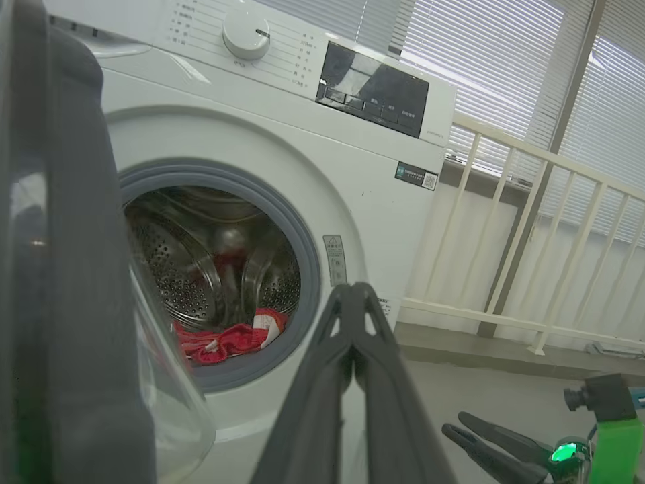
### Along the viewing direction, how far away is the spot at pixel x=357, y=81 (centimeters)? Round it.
44

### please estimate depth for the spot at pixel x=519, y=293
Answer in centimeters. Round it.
167

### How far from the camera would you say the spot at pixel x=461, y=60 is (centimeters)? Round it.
155

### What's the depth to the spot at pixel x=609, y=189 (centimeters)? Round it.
154

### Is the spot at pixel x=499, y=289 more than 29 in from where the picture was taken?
yes

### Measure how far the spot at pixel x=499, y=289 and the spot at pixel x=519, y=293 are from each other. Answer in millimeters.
176

